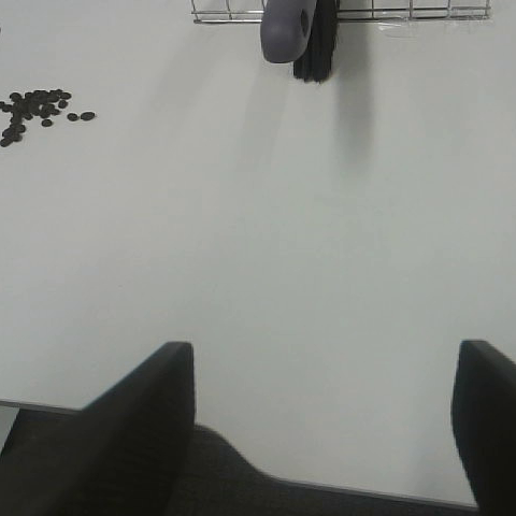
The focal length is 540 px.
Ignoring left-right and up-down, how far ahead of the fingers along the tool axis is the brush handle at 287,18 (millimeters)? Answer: 262 mm more.
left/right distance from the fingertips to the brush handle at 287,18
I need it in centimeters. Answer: About 1.7 cm left.
